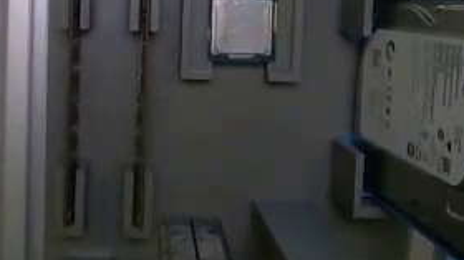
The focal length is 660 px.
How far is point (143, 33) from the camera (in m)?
0.347
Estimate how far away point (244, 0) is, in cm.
34.6
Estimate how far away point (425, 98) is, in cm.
28.1
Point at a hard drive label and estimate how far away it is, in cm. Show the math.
Location: (425, 101)
Opposite edges: (412, 163), (426, 31)
Size in the image = √((426 - 412)² + (163 - 31)²) = 133 px
Physical size ≈ 5.9 cm
Depth = focal length · physical size / size in the image = 660 · 5.9 / 133 = 29.3 cm
